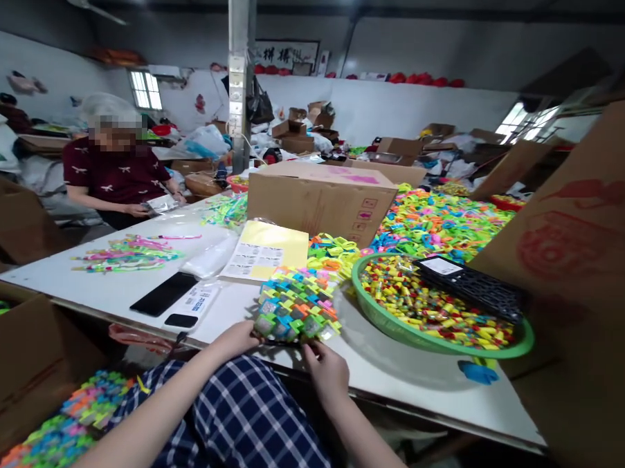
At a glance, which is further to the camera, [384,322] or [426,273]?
[426,273]

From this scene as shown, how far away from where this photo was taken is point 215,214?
99.5 cm

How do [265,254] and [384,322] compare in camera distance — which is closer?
[384,322]

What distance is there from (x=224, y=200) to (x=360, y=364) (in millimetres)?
1051

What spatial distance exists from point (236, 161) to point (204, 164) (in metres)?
0.590

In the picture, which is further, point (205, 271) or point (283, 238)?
point (283, 238)

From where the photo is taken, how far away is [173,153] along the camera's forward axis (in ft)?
6.889

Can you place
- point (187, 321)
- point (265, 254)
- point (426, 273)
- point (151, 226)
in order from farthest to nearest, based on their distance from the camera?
point (151, 226)
point (265, 254)
point (426, 273)
point (187, 321)

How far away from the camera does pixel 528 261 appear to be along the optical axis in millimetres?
595

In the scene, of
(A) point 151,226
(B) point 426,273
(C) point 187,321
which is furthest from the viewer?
(A) point 151,226

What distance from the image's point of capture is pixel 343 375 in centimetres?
36.9

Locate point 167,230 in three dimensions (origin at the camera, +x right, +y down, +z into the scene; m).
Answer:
(-0.577, -0.019, 0.787)

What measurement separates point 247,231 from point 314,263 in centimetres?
28.0

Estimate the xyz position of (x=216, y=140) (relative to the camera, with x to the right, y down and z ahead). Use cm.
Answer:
(-96.7, -124.3, 206.3)

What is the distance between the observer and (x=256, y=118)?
1.341m

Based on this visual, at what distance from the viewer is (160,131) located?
3342 millimetres

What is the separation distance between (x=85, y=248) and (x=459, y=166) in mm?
4707

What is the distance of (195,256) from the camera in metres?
0.653

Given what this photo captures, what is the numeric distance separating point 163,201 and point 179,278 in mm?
608

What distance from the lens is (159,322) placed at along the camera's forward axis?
42.3 centimetres

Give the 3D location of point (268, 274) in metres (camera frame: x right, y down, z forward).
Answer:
(-0.132, 0.157, 0.622)

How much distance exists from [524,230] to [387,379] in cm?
58.8

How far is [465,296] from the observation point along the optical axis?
504 mm
